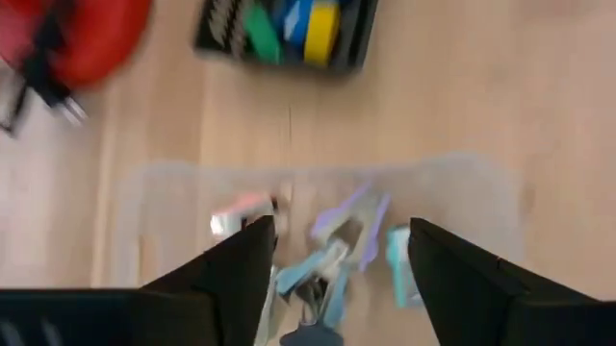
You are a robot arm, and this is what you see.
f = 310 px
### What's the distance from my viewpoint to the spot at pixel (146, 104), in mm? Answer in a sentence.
Looking through the camera, the spot at pixel (146, 104) is about 263 mm away.

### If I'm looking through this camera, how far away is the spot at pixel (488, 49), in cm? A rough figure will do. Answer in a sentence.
In camera coordinates, the spot at pixel (488, 49) has a depth of 22 cm.

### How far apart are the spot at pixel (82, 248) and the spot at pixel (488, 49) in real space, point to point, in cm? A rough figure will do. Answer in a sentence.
The segment joining the spot at pixel (82, 248) and the spot at pixel (488, 49) has a length of 36 cm.

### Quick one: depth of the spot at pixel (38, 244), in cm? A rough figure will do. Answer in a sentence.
The spot at pixel (38, 244) sits 27 cm from the camera.

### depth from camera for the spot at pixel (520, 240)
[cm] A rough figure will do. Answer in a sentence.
Looking through the camera, the spot at pixel (520, 240) is about 20 cm away.

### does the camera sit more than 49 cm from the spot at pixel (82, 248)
No.

